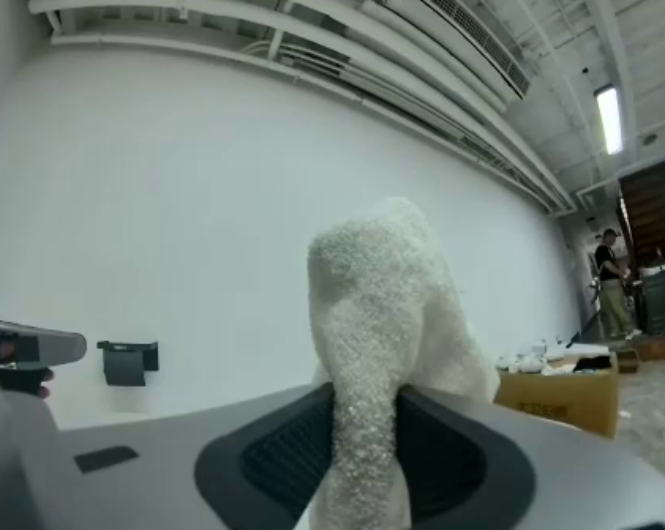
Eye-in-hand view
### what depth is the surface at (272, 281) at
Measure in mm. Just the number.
954

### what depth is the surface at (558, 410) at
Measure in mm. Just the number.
902

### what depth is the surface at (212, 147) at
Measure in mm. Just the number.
961

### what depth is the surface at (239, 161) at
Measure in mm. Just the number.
1003

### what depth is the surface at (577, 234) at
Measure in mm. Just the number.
3156

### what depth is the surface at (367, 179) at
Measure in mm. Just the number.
1312

